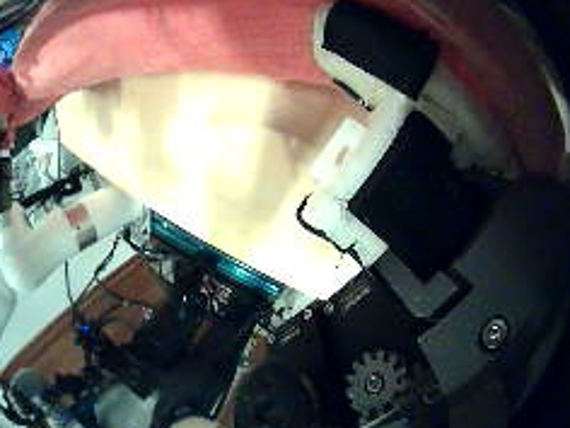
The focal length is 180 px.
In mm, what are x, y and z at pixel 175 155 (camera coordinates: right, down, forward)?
(-140, -76, 200)

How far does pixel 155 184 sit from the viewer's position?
0.756 feet

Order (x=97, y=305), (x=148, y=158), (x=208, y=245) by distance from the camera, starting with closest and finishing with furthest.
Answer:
(x=148, y=158)
(x=208, y=245)
(x=97, y=305)

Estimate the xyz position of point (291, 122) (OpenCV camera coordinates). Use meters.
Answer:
(0.008, -0.084, 0.158)

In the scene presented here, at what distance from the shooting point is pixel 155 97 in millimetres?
167

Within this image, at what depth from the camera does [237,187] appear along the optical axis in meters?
0.201

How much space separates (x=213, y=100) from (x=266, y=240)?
17.3 centimetres

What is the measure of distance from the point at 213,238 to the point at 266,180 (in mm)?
123

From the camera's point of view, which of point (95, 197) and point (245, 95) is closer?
point (245, 95)

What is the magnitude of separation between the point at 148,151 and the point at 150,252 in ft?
1.029

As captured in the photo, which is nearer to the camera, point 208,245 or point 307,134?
point 307,134

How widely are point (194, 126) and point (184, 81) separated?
0.057 metres

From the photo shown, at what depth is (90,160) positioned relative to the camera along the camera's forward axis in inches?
9.95

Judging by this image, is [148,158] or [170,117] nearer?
[170,117]

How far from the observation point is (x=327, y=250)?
209mm

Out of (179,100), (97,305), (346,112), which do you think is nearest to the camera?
(346,112)

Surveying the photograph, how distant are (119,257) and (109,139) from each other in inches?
66.98

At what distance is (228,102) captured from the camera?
159mm

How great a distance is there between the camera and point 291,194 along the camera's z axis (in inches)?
7.49

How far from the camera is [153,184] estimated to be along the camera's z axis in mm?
232

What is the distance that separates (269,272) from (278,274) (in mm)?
14

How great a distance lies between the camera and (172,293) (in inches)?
21.06

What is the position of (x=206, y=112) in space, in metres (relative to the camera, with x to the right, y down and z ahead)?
(-0.082, -0.111, 0.167)
